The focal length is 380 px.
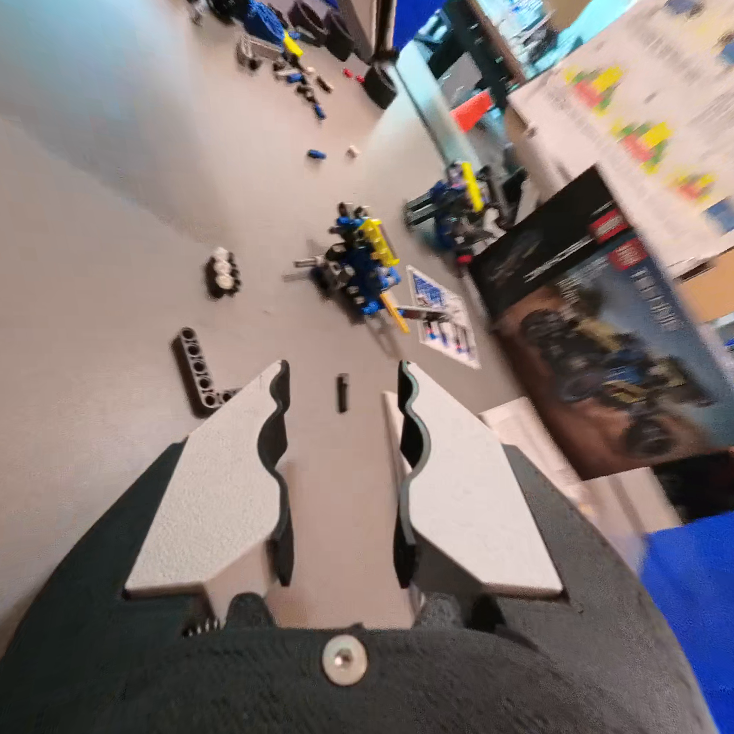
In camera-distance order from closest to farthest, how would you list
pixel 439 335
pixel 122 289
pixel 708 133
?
pixel 122 289 < pixel 439 335 < pixel 708 133

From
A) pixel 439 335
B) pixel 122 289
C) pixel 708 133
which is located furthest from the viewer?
pixel 708 133

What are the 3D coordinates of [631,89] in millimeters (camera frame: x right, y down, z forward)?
(282, -294, 454)

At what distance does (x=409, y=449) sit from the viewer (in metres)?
0.107

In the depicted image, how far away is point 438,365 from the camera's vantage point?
0.311 meters

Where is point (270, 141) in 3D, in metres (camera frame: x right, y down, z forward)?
(-0.074, -0.166, 0.293)

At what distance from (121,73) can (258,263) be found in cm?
13.0

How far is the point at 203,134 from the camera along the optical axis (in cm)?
24.6

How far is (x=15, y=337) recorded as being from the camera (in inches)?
4.92

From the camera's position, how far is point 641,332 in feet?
1.114

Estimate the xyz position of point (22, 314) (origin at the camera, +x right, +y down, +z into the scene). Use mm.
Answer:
(-125, -18, 130)

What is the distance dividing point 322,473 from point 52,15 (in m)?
0.281

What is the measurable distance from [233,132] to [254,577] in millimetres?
293

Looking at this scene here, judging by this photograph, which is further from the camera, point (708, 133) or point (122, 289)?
point (708, 133)

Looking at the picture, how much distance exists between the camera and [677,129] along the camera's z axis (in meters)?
0.434

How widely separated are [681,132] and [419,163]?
267 millimetres

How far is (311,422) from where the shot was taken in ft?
0.643

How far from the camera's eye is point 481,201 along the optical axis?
0.373 meters

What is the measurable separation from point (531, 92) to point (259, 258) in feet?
1.440

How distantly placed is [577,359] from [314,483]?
0.301 m

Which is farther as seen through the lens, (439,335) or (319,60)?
(319,60)

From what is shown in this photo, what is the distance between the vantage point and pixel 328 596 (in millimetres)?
157

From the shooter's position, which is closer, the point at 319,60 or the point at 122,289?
the point at 122,289
